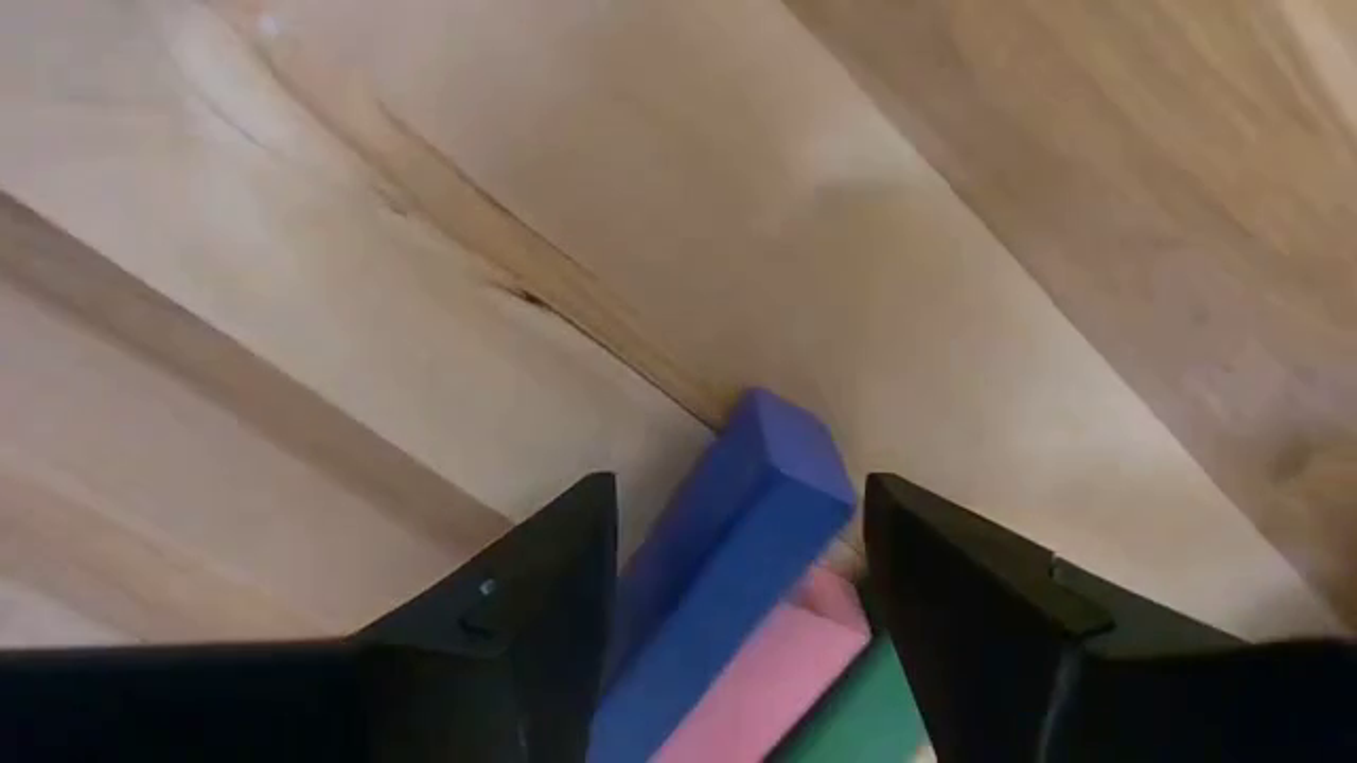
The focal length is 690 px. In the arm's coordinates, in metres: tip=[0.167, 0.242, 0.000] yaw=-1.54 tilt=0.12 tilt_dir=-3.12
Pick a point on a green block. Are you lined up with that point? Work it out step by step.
Green block: pixel (874, 717)
Where the gripper would land: (760, 499)
Offset right in the picture ≈ 0.026 m
Offset up in the picture ≈ -0.056 m
Picture right, in the arm's axes = (cos(yaw), sin(yaw)) = (cos(-1.54), sin(-1.54)) = (0.031, -1.000)
Picture up, in the arm's axes = (-sin(yaw), cos(yaw)) = (1.000, 0.031)
Move = offset right * picture right + offset up * picture up = 0.026 * (0.031, -1.000) + (-0.056) * (1.000, 0.031) = (-0.055, -0.028) m
Goal = tip + move = (0.167, 0.242) + (-0.055, -0.028) = (0.112, 0.214) m
Length of the move = sqrt((-0.055)^2 + (-0.028)^2) = 0.062 m
Lined up (within 0.02 m)? 0.062 >= 0.02, so no
